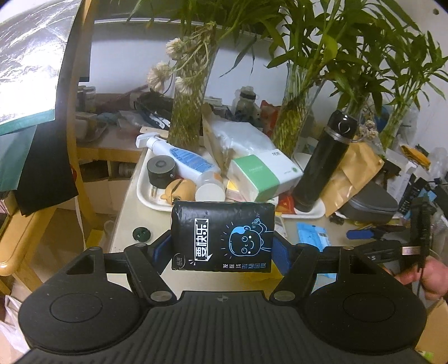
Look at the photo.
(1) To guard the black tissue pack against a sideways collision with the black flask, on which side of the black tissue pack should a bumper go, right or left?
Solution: Right
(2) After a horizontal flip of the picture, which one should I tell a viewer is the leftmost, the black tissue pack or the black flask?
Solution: The black flask
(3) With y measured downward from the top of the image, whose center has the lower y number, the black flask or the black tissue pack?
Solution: The black flask
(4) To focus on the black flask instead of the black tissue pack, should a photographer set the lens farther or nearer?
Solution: Farther
